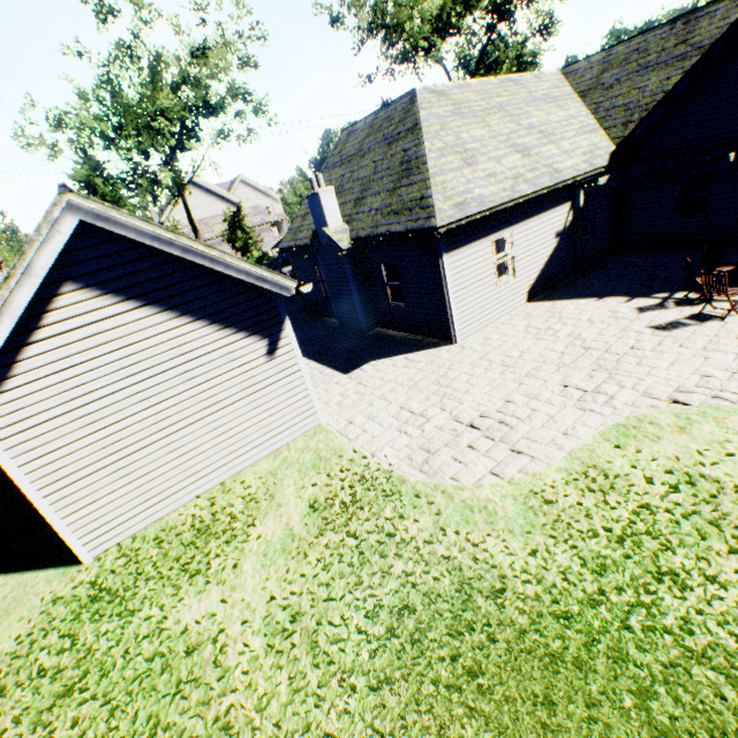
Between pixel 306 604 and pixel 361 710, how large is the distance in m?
1.44

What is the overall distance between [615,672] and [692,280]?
10.3 metres

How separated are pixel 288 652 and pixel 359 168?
51.4 ft

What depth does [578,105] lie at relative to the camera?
1642 centimetres

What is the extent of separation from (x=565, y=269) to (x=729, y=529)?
11.4 m

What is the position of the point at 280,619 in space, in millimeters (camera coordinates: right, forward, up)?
(-1158, 4844, -3292)

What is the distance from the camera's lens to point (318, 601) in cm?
491

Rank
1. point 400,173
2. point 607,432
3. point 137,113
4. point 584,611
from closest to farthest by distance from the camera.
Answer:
point 584,611 → point 607,432 → point 400,173 → point 137,113

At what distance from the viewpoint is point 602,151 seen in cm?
1400

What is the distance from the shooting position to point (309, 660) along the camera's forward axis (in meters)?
4.32

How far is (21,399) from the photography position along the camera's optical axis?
5.75 meters

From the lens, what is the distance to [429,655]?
4.00 metres

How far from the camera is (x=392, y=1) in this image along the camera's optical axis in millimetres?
26641

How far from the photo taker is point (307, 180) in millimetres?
67188

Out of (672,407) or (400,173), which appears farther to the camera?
(400,173)

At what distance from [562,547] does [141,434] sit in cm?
708

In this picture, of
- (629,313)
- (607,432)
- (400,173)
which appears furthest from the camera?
(400,173)

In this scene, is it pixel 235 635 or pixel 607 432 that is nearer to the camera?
pixel 235 635

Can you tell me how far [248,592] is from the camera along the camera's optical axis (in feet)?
17.5

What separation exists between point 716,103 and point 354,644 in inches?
698

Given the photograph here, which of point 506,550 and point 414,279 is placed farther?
point 414,279

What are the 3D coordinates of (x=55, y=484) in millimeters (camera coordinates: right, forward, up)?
(-5286, 6230, -1957)

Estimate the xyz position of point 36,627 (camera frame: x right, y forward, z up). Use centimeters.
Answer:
(-516, 573, -402)
